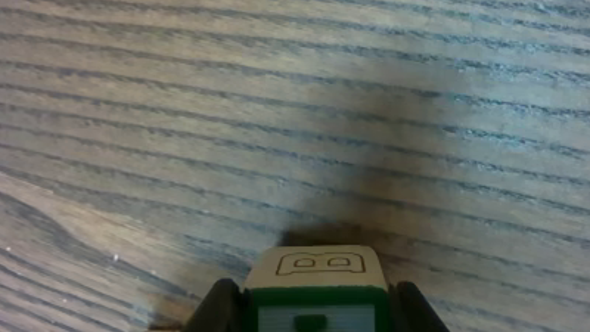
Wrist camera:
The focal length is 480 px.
From the jaws, how far left or right is the green-faced wooden cube? A rough figure will do.
Answer: left by 2 mm
How far from the camera would you say the green-faced wooden cube is?
Options: 40 mm | 84 mm | 19 mm
Answer: 84 mm
